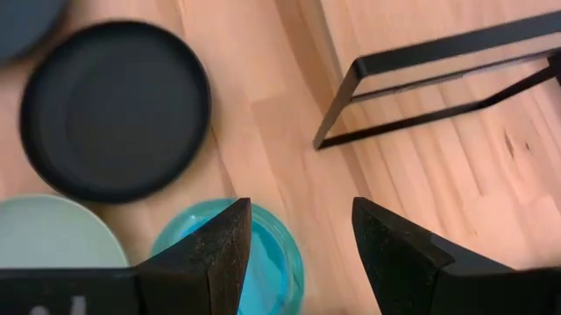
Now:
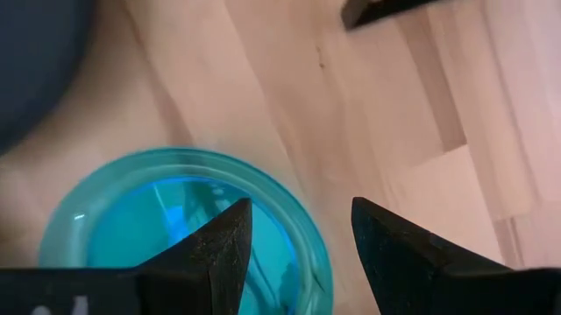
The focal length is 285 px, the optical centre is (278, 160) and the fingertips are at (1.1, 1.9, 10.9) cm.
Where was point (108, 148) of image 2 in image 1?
[194, 196]
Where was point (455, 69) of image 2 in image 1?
[368, 171]
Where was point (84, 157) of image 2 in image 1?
[181, 201]
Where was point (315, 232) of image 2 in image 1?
[296, 250]
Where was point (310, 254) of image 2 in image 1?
[293, 262]
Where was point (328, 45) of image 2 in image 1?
[307, 156]
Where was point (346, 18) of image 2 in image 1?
[315, 145]
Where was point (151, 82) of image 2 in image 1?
[219, 166]
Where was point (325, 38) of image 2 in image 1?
[306, 153]
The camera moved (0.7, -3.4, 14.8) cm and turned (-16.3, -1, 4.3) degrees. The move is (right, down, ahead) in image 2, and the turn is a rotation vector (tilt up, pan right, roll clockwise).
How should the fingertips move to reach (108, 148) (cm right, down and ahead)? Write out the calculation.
In image 1: (194, 196)
Lens distortion: small
Without the rotation = (194, 196) rotated by (16.3, 1, -4.3) degrees = (199, 120)
Parallax in x = 199 - 108 = 91 px
Pixels from centre = 199 - 278 = -79 px
Depth = (focal length × move right - pixels from centre × move ahead) / parallax = (285 × 0.7 - (-79) × 14.8) / 91 = (199.5 - (-1169.2)) / 91 = 1368.7 / 91 = 15.0 cm
Right of the camera = (x - centre x) × depth / focal length = (108 - 278) × 15.0 / 285 = -8.9 cm
Down from the camera = (y - centre y) × depth / focal length = (148 - 160) × 15.0 / 285 = -0.6 cm
Offset = (right, down, depth) - fingertips = (-8.9, -0.6, 15.0) - (1.1, 1.9, 10.9) = (-10.0, -2.5, 4.1) cm
Between the fingers? no
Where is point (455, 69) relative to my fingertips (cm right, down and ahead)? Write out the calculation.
In image 1: (368, 171)
Lens distortion: small
Without the rotation = (368, 171) rotated by (16.3, 1, -4.3) degrees = (374, 81)
Parallax in x = 374 - 455 = -81 px
Pixels from centre = 374 - 278 = 96 px
Depth = (focal length × move right - pixels from centre × move ahead) / parallax = (285 × 0.7 - 96 × 14.8) / (-81) = (199.5 - 1420.8) / (-81) = -1221.3 / (-81) = 15.1 cm
Right of the camera = (x - centre x) × depth / focal length = (455 - 278) × 15.1 / 285 = 9.4 cm
Down from the camera = (y - centre y) × depth / focal length = (69 - 160) × 15.1 / 285 = -4.8 cm
Offset = (right, down, depth) - fingertips = (9.4, -4.8, 15.1) - (1.1, 1.9, 10.9) = (8.3, -6.7, 4.2) cm
Between the fingers? no
